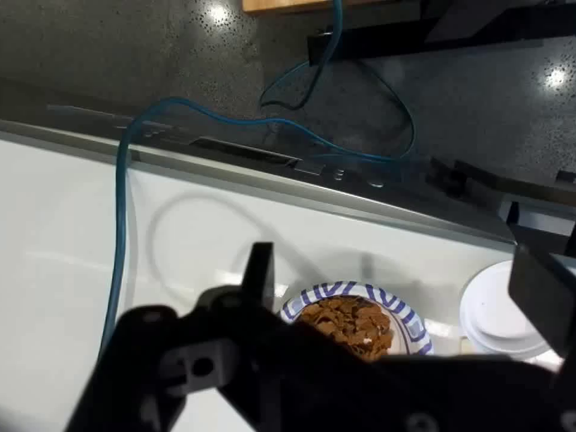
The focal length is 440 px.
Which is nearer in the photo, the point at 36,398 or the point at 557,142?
the point at 36,398

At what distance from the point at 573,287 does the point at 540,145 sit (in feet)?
3.342

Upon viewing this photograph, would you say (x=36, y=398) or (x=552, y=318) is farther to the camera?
(x=36, y=398)

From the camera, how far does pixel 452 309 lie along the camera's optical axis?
1.293ft

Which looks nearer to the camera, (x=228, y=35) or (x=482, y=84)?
(x=482, y=84)

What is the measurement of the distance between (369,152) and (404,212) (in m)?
0.703

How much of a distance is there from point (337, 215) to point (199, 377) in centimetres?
28.8

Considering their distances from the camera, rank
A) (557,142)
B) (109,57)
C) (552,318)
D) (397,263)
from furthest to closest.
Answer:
(109,57)
(557,142)
(397,263)
(552,318)

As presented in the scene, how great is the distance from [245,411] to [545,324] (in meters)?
0.095

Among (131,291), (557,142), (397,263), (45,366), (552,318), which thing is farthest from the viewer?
(557,142)

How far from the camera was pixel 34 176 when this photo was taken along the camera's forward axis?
1.437 feet

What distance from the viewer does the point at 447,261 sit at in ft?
1.265

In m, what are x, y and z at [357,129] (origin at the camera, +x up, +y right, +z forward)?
(0.209, 0.170, 1.060)

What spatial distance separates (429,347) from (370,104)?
2.540 feet

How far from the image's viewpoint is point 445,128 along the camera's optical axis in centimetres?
102.2

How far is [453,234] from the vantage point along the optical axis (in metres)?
0.382

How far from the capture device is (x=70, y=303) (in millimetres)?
467

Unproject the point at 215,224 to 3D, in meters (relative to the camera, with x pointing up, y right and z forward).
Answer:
(-0.008, -0.068, 0.417)

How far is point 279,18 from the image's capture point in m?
1.035

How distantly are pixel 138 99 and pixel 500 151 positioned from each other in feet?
2.943

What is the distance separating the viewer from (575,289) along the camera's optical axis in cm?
12.1

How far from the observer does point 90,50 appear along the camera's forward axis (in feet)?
3.729

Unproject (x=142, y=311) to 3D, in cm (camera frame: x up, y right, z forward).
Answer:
(-2.3, -3.5, 10.7)
